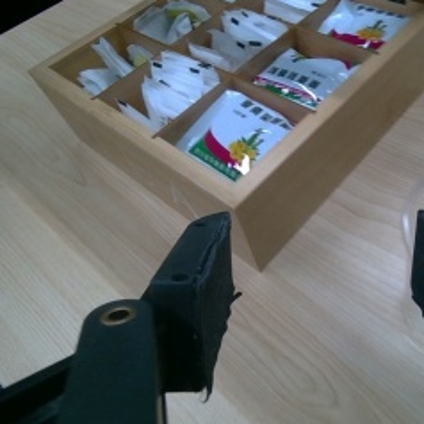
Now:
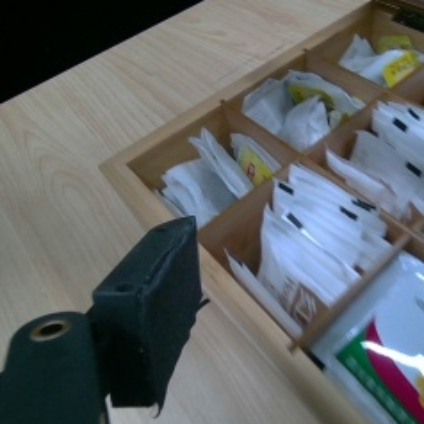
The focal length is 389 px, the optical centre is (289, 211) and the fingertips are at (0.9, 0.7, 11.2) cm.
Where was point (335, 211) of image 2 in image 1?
[187, 71]
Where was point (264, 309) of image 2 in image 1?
[139, 124]
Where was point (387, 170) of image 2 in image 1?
[227, 51]
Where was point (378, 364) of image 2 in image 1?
[211, 145]
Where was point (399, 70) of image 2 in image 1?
out of view
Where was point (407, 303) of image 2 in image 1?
[228, 114]
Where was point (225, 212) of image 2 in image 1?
[116, 83]
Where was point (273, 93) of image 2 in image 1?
[157, 18]
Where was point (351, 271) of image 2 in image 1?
[195, 100]
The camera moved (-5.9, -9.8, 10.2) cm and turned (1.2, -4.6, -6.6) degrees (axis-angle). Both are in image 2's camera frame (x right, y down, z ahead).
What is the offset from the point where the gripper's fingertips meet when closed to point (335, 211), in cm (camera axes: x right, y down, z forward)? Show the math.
Same point in image 1: (187, 71)
Lens distortion: small
Corrected for the turn = (187, 71) rotated by (-1.2, 4.6, 6.6) degrees = (236, 74)
Shift in y = 74 - 211 = -137 px
Pixels from centre = 74 - 211 = -137 px
Depth = (focal length * move down - pixels from centre * move ahead) / shift = (389 * (-9.8) - (-137) * 10.2) / (-137) = (-3812.2 - (-1397.4)) / (-137) = -2414.8 / (-137) = 17.6 cm
Right of the camera = (x - centre x) * depth / focal length = (335 - 289) * 17.6 / 389 = 2.1 cm
Down from the camera = (y - centre y) * depth / focal length = (211 - 211) * 17.6 / 389 = 0.0 cm
From the fingertips = (right, down, depth) - fingertips = (2.1, 0.0, 17.6) - (0.9, 0.7, 11.2) = (1.2, -0.7, 6.4) cm
Would closing now pinch that exact spot? no
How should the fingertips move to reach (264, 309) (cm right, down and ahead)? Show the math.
Same point in image 1: (139, 124)
Lens distortion: small
Corrected for the turn = (139, 124) rotated by (-1.2, 4.6, 6.6) degrees = (184, 120)
Shift in y = 120 - 309 = -189 px
Pixels from centre = 120 - 211 = -91 px
Depth = (focal length * move down - pixels from centre * move ahead) / shift = (389 * (-9.8) - (-91) * 10.2) / (-189) = (-3812.2 - (-928.2)) / (-189) = -2884 / (-189) = 15.3 cm
Right of the camera = (x - centre x) * depth / focal length = (264 - 289) * 15.3 / 389 = -1.0 cm
Down from the camera = (y - centre y) * depth / focal length = (309 - 211) * 15.3 / 389 = 3.9 cm
From the fingertips = (right, down, depth) - fingertips = (-1.0, 3.9, 15.3) - (0.9, 0.7, 11.2) = (-1.9, 3.2, 4.1) cm
Would closing now pinch that exact spot? no
